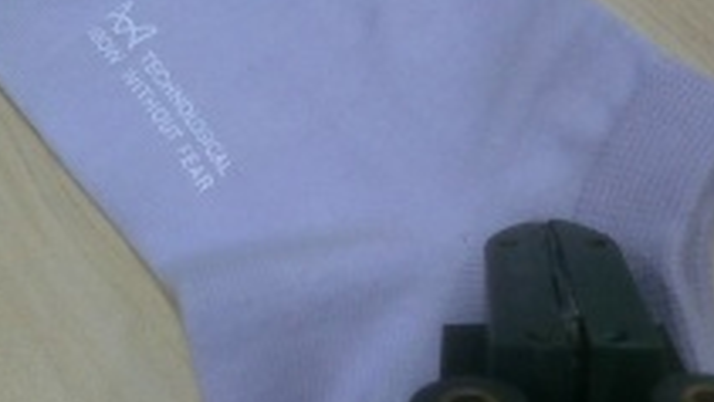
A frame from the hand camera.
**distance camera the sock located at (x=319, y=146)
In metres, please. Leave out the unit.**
0.12

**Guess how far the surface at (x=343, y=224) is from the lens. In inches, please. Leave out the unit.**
4

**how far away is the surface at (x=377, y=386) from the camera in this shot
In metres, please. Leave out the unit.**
0.10

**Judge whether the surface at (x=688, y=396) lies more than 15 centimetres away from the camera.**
no

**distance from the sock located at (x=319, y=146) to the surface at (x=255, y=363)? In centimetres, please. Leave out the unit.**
3

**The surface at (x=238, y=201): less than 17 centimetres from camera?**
yes

